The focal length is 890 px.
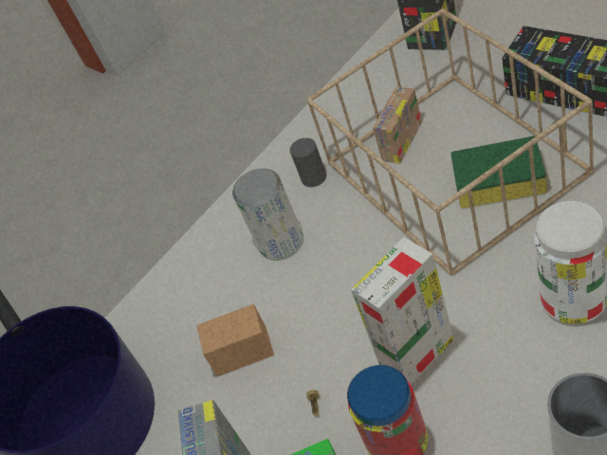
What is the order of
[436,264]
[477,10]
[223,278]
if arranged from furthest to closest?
[477,10] → [223,278] → [436,264]

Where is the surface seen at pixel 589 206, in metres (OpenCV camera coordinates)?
(0.309, -0.023, 0.977)

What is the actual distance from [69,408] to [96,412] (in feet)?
0.555

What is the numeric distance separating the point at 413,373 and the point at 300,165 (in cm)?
36.4

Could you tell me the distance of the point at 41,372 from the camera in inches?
46.64

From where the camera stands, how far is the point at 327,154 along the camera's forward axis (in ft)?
4.270

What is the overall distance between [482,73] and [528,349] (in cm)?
48.4

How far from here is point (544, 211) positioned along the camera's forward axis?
98.7 centimetres

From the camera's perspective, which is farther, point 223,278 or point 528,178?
point 223,278

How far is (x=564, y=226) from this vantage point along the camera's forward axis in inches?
38.14

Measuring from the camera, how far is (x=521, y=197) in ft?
3.896

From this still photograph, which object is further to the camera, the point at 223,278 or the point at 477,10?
the point at 477,10

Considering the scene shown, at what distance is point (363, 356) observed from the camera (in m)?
1.099

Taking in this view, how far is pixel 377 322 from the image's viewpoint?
0.960 meters

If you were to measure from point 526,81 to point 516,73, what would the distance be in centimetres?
1.8

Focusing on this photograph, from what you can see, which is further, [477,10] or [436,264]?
[477,10]

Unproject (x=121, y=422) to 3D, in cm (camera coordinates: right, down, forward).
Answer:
(-21.6, 23.2, 105.1)

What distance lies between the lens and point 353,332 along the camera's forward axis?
3.691 feet

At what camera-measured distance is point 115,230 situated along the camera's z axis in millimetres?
2589

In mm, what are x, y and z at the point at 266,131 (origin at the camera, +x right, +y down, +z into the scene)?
(-113, -291, 2689)

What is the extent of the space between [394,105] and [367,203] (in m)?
0.143

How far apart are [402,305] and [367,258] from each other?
9.43 inches

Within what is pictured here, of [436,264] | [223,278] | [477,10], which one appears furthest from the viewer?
[477,10]
